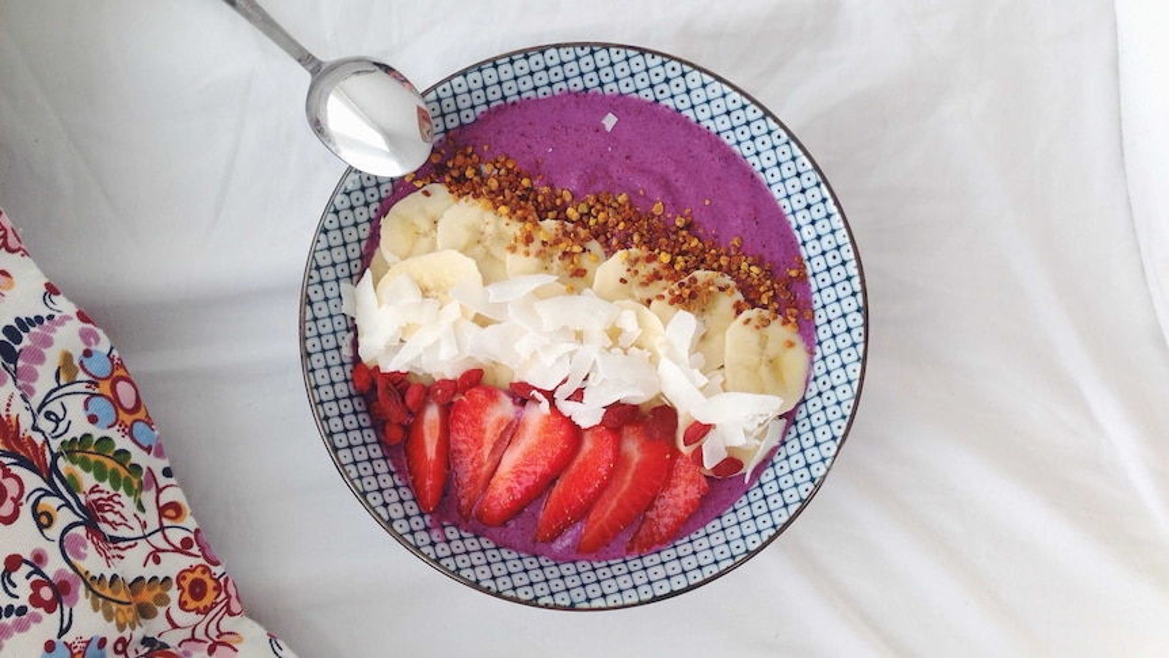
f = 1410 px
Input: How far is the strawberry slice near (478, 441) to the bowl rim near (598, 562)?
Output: Roughly 4.8 centimeters.
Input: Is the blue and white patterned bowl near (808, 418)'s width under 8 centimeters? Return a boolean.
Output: false
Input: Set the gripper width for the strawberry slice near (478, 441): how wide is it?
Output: That'd be about 1.6 centimeters.
